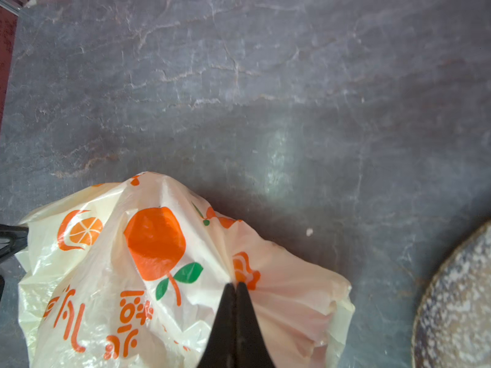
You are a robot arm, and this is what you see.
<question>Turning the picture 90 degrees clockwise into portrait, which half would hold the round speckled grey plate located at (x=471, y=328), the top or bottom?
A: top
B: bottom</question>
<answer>B</answer>
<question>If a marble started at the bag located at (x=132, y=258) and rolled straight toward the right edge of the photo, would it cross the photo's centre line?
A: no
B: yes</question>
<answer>B</answer>
